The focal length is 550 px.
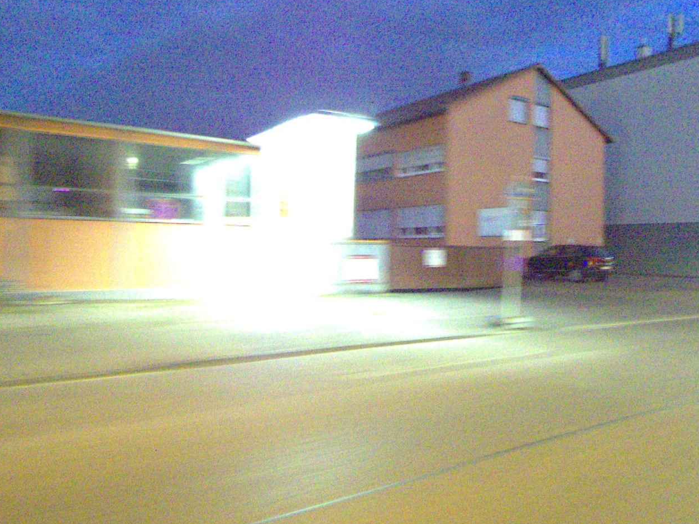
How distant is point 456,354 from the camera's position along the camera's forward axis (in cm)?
869

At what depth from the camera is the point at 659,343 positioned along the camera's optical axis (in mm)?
9973

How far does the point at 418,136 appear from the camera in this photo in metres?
27.9

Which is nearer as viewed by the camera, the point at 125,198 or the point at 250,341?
the point at 250,341

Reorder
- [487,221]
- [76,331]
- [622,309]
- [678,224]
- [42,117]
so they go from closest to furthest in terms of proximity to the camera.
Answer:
[76,331], [42,117], [622,309], [487,221], [678,224]

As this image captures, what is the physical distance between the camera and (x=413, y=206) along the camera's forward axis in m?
28.4

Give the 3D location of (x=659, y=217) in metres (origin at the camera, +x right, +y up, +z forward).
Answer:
(18.90, 2.67, 35.57)

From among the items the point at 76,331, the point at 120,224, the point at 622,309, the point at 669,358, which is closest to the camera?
the point at 669,358

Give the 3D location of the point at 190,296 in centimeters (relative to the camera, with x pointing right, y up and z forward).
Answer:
(-439, -90, 1482)

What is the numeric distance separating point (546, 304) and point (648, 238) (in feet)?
79.6

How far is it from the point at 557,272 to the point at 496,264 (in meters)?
5.86

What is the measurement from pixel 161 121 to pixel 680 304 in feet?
52.8

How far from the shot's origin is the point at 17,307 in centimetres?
1166

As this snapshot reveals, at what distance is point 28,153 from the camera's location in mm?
12462

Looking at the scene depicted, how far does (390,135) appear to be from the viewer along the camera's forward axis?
1163 inches

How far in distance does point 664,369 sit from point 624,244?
32.8 metres

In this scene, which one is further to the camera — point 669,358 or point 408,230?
point 408,230

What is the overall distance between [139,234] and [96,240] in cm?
110

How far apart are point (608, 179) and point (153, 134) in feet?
108

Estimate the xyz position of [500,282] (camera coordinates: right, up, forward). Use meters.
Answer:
(5.87, -0.74, 22.27)

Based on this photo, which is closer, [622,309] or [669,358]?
[669,358]

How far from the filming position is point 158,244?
47.0 feet

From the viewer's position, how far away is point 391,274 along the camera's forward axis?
1914cm
